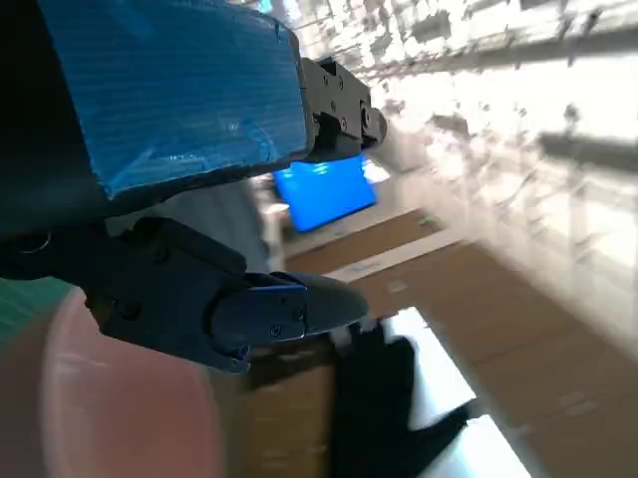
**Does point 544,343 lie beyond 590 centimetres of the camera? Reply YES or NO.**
NO

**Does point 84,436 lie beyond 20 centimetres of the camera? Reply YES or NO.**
YES

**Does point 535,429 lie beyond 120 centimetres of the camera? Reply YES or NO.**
YES

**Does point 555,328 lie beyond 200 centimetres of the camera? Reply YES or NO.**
YES

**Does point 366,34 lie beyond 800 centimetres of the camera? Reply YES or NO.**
NO

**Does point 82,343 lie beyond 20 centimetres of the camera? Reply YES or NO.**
YES

